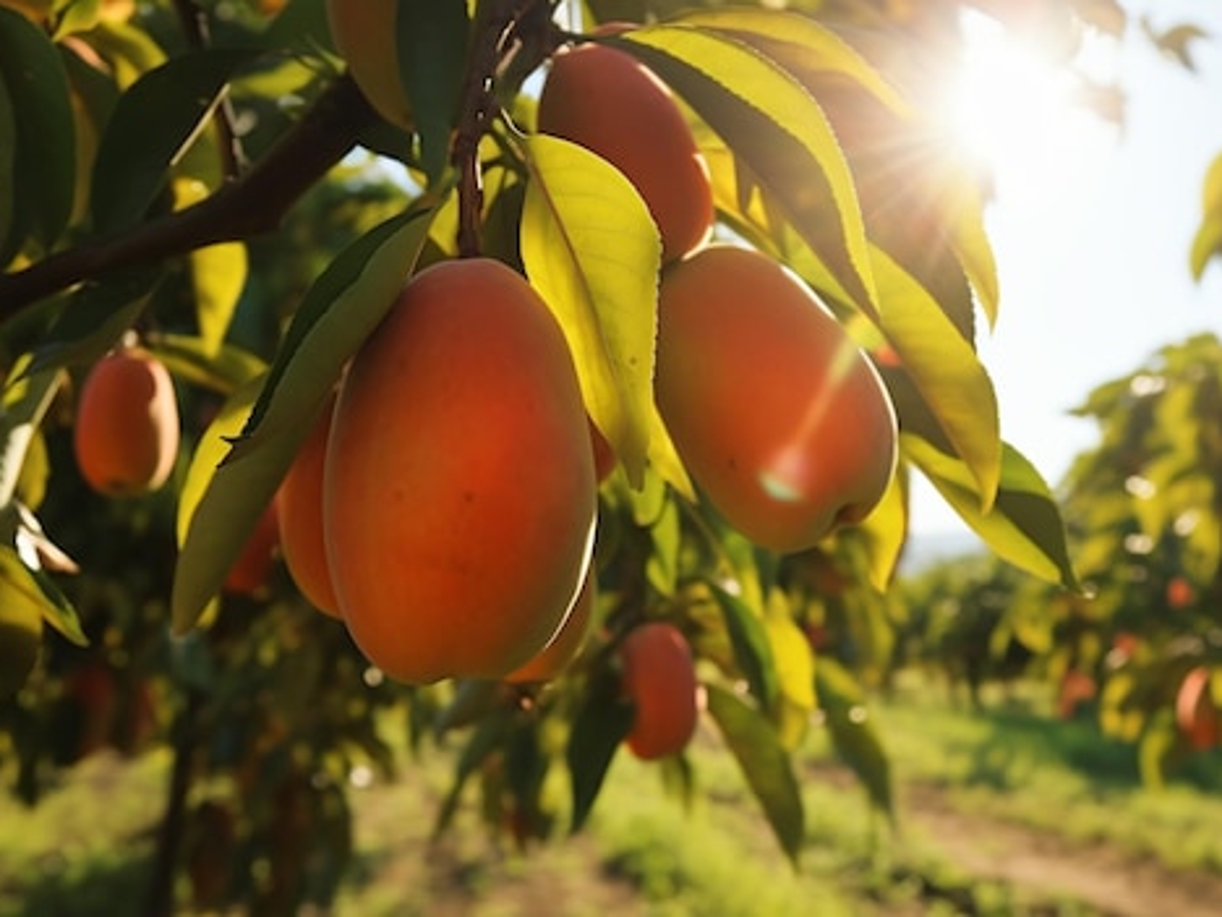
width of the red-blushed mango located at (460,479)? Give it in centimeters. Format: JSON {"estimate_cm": 7.1}
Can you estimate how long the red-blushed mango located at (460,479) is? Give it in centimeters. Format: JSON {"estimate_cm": 11.1}
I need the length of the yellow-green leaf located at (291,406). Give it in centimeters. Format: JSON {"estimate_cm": 13.0}
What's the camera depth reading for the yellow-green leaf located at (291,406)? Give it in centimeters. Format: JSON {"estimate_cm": 43.7}
